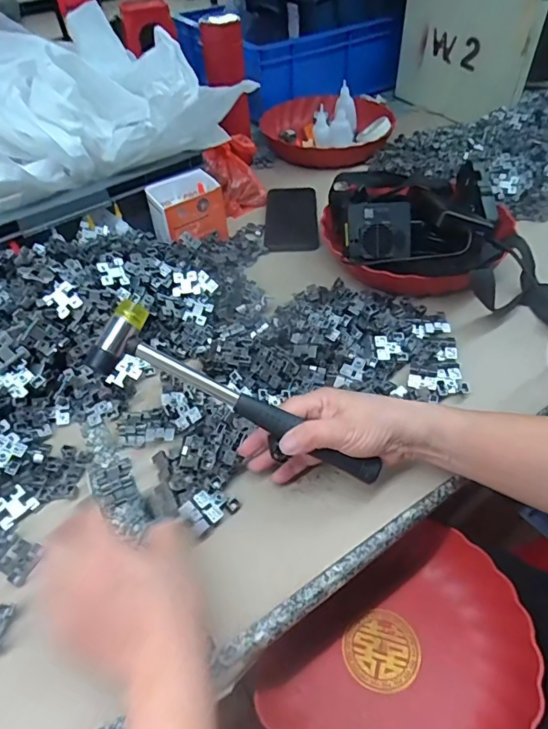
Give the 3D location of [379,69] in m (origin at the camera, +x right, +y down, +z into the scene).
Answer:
(0.246, -0.687, 1.080)

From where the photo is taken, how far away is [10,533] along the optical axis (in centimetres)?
40.5

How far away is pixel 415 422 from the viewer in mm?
374

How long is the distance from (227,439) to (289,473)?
0.064 meters

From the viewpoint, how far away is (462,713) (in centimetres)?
40.0

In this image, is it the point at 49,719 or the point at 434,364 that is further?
the point at 434,364

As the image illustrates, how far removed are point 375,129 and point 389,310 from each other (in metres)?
0.491

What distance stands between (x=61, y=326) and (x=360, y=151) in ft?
1.978

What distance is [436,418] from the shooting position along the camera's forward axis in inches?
14.90

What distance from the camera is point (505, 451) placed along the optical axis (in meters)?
0.371

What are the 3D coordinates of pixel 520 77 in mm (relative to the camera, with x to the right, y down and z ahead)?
(439, -511, 821)

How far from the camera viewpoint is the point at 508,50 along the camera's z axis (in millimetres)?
782

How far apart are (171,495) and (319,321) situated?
236 millimetres

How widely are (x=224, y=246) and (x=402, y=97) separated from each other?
734 mm

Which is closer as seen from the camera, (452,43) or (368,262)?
(368,262)

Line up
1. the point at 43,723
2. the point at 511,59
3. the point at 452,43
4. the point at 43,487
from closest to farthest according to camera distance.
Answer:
the point at 43,723 → the point at 43,487 → the point at 511,59 → the point at 452,43

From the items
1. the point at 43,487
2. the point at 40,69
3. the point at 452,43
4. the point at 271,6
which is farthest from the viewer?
the point at 271,6

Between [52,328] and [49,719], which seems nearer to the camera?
[49,719]

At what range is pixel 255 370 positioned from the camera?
497 mm

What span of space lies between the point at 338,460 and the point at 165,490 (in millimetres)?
154

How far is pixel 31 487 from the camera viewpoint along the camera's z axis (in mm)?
428

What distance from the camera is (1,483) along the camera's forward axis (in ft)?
1.382

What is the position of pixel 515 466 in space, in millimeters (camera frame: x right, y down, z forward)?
(193, 82, 373)
